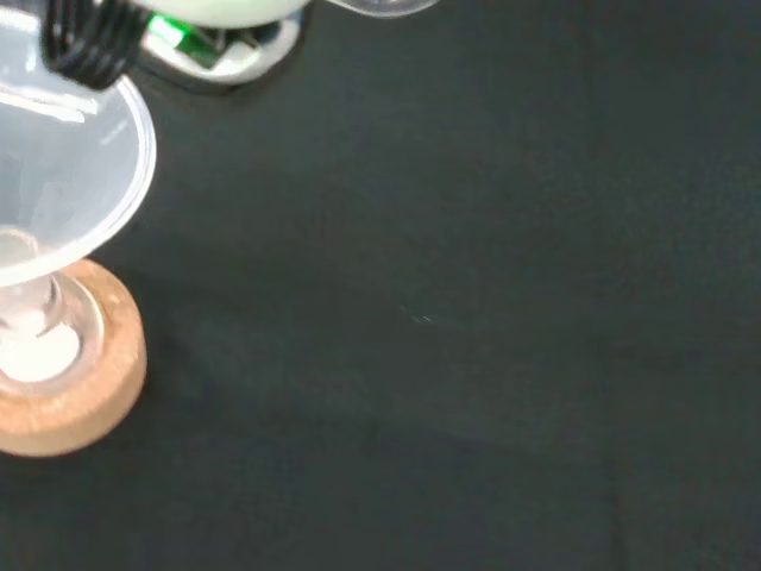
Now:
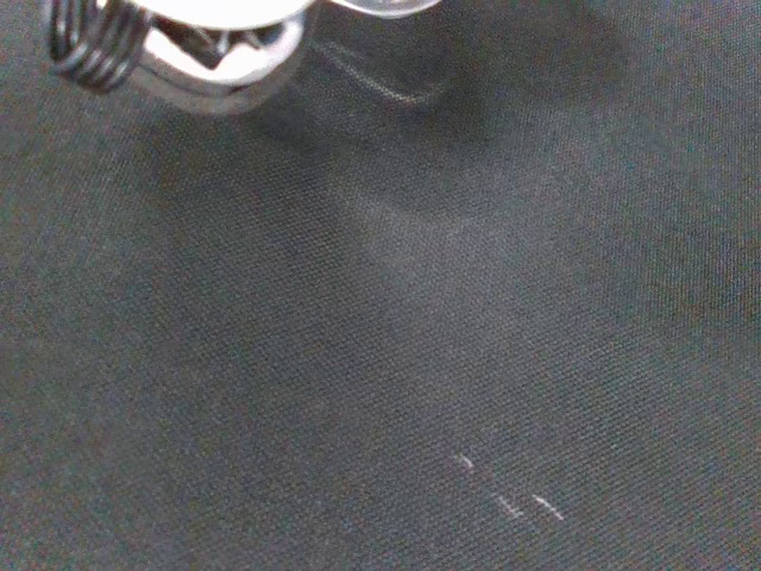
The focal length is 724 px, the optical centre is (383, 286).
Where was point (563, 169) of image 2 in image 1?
[438, 216]
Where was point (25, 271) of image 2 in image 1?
[267, 254]
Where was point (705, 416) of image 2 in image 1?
[488, 292]
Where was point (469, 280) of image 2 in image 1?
[407, 252]
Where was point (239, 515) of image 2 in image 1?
[342, 320]
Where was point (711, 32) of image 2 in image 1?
[492, 164]
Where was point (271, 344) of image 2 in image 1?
[345, 273]
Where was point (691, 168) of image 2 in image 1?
[484, 213]
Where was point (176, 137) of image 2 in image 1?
[306, 211]
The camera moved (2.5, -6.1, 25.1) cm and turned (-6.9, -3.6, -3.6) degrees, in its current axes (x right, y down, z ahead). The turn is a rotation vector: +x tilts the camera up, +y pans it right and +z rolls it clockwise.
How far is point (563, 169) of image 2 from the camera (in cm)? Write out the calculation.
In image 1: (438, 216)
Lens distortion: small
Corrected for the turn = (438, 216) rotated by (6.9, 3.6, 3.6) degrees = (493, 131)
Disparity in x = 493 - 563 = -70 px
Pixels from centre = 493 - 383 = 110 px
Depth = (focal length * move right - pixels from centre * move ahead) / disparity = (724 * 2.5 - 110 * 25.1) / (-70) = (1810 - 2761) / (-70) = -951 / (-70) = 13.6 cm
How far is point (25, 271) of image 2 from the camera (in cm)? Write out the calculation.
In image 1: (267, 254)
Lens distortion: small
Corrected for the turn = (267, 254) rotated by (6.9, 3.6, 3.6) degrees = (317, 161)
Disparity in x = 317 - 25 = 292 px
Pixels from centre = 317 - 383 = -66 px
Depth = (focal length * move right - pixels from centre * move ahead) / disparity = (724 * 2.5 - (-66) * 25.1) / 292 = (1810 - (-1656.6)) / 292 = 3466.6 / 292 = 11.9 cm
